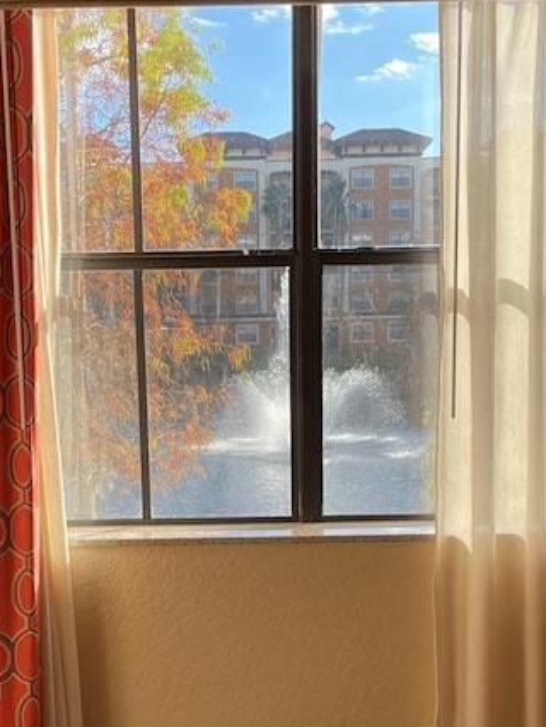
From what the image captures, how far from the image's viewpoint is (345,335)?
10.2 feet

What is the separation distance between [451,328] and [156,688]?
4.01 feet

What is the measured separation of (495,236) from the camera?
2926 mm

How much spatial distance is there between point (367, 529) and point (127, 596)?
2.17 ft

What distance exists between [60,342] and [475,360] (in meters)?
1.06

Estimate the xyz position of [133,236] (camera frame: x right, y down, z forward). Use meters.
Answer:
(-0.36, -0.33, 3.07)

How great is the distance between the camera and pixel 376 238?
10.1ft

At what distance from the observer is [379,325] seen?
10.1 feet

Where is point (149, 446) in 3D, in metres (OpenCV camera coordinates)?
(-0.33, 0.22, 3.09)

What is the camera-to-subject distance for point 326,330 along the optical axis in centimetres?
310

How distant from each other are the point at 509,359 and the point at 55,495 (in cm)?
121

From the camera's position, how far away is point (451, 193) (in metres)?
2.92

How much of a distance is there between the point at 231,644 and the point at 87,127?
4.58ft

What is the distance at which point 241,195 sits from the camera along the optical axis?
10.1 feet

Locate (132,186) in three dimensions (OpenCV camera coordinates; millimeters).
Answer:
(-367, -456, 3065)

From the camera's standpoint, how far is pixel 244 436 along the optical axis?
123 inches

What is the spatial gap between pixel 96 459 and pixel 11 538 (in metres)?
0.36

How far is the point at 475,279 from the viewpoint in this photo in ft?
9.60
